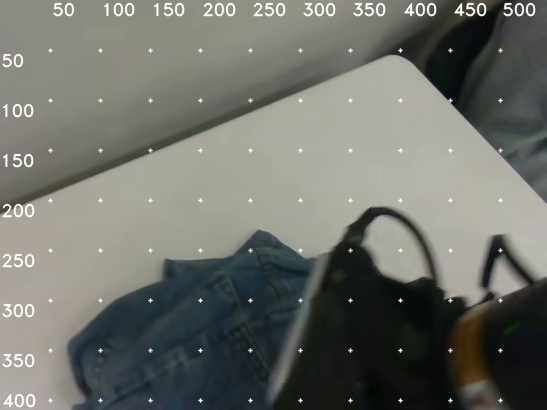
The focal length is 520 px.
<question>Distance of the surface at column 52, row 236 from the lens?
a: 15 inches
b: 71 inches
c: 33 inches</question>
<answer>a: 15 inches</answer>
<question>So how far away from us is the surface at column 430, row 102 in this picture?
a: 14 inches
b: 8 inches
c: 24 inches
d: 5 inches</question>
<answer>c: 24 inches</answer>
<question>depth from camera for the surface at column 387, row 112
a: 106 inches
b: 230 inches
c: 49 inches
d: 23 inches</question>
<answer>d: 23 inches</answer>
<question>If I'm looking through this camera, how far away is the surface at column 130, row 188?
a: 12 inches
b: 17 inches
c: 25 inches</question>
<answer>b: 17 inches</answer>
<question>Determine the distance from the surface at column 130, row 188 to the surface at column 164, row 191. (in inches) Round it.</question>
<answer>1 inch</answer>
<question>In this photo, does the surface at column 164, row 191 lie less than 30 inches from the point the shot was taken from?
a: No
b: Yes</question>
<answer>b: Yes</answer>
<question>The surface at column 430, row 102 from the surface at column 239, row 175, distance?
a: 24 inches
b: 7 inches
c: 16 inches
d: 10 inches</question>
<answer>d: 10 inches</answer>
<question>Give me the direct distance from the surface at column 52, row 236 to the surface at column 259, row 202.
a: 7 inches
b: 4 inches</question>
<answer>a: 7 inches</answer>
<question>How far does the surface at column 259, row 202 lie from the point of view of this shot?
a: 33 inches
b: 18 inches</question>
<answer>b: 18 inches</answer>
